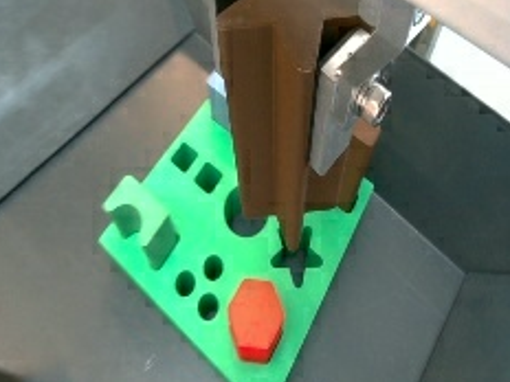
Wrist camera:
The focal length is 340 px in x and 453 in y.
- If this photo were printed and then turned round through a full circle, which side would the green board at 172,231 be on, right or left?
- Left.
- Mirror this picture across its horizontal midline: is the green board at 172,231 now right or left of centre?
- Left.
